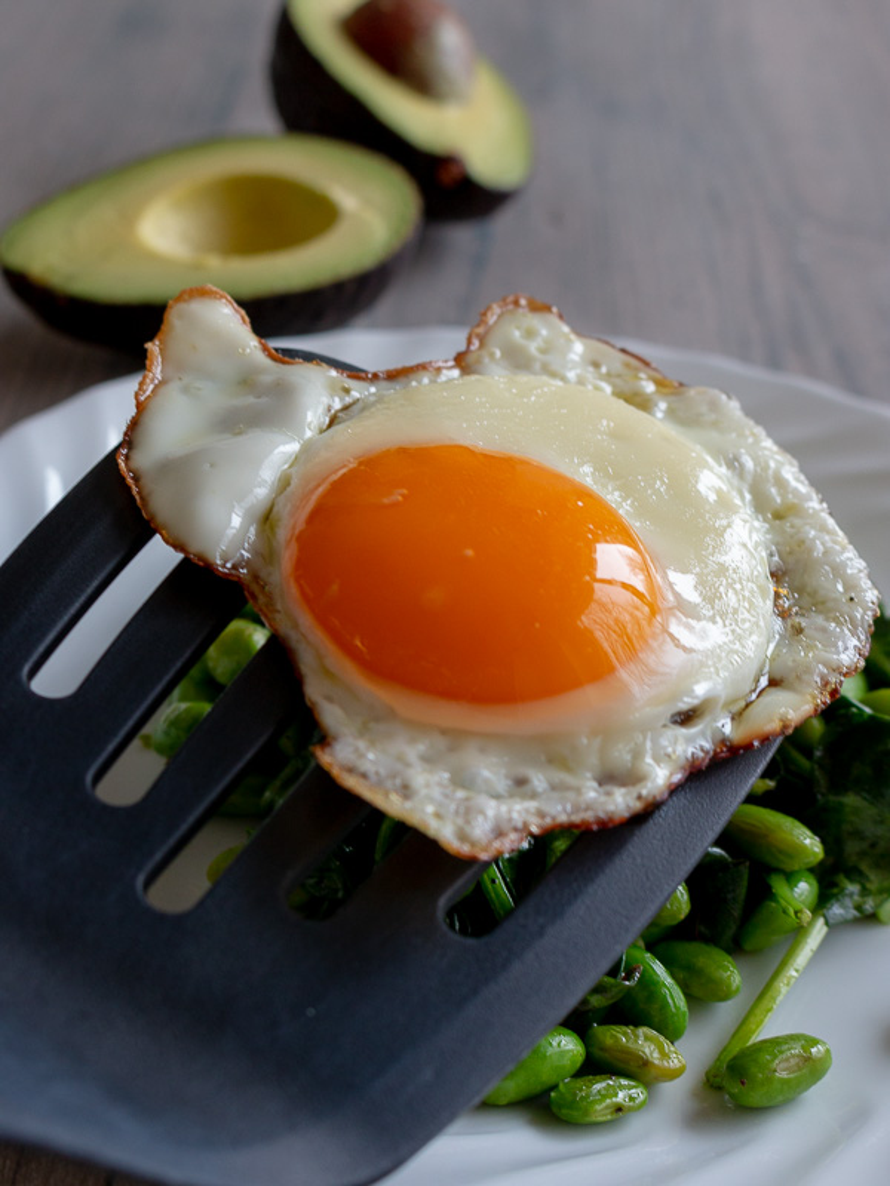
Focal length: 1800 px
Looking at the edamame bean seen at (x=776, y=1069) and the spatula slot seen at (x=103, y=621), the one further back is the spatula slot.
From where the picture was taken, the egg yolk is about 22 cm away.
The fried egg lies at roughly 22 cm from the camera.
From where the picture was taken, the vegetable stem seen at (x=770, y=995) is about 22 cm away.
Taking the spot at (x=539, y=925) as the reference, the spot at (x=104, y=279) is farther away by 12 cm.
